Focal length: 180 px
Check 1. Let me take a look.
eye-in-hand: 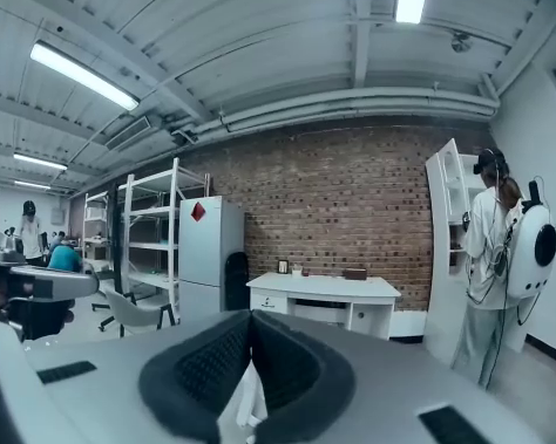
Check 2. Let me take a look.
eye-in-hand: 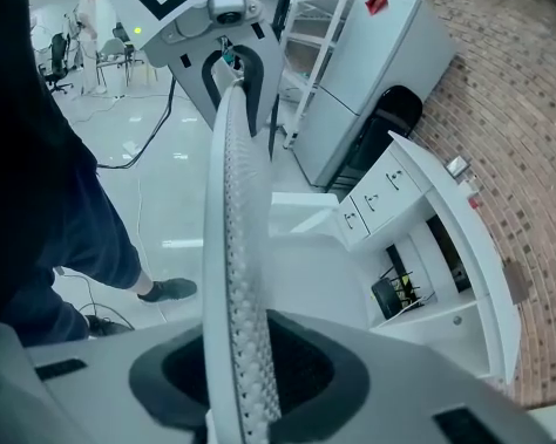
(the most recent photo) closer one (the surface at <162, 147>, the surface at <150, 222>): surface at <150, 222>
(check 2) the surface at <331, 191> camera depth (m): 1.39
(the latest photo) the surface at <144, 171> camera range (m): 1.00
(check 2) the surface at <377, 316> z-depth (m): 1.01
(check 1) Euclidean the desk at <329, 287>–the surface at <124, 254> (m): 2.42
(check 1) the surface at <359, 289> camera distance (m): 1.28
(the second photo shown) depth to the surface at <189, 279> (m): 0.76
